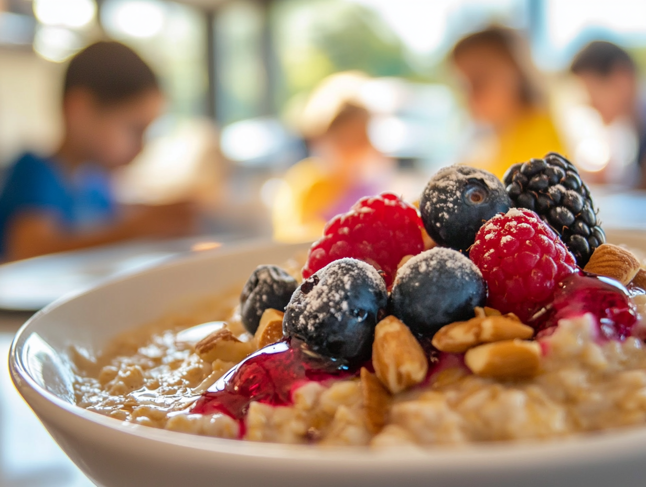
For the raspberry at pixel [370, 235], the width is 2.2 cm.
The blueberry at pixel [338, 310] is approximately 1.6 cm in width.
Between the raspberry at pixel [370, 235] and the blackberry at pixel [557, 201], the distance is 3.4 cm.
